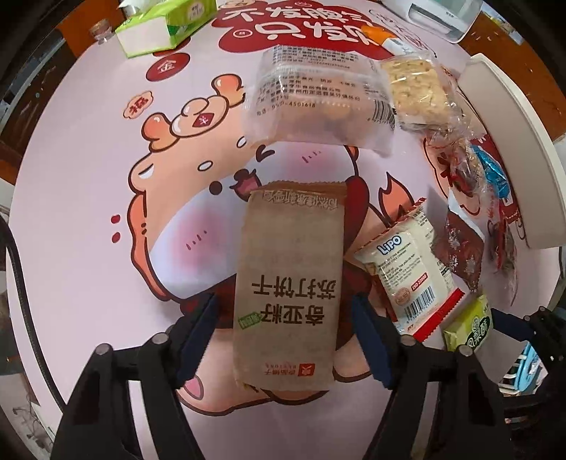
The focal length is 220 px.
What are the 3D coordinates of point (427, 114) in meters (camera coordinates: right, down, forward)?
(0.119, -0.102, 0.126)

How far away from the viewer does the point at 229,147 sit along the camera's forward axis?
0.473 feet

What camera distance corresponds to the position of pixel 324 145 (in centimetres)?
15.0

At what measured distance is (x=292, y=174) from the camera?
0.468ft

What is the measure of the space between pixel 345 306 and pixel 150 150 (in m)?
0.18

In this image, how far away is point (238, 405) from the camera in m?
0.11

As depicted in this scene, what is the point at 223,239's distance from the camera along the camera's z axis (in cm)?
13.1

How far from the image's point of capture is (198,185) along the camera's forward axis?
0.14 metres

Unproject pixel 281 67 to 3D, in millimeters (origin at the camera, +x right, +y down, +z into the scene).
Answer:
(0, -118, 115)

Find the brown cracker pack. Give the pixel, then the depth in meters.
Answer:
(288, 283), 0.114 meters

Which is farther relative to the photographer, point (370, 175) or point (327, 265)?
point (370, 175)

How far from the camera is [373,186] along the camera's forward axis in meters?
0.14

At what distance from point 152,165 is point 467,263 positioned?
25.1cm

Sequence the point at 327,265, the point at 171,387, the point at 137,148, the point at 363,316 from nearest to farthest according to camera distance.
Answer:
the point at 171,387, the point at 363,316, the point at 327,265, the point at 137,148

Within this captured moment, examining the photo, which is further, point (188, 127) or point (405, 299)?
point (188, 127)

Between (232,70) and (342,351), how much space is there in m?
0.26

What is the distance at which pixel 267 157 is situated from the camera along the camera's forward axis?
144 mm

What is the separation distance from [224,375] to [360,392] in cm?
9.3
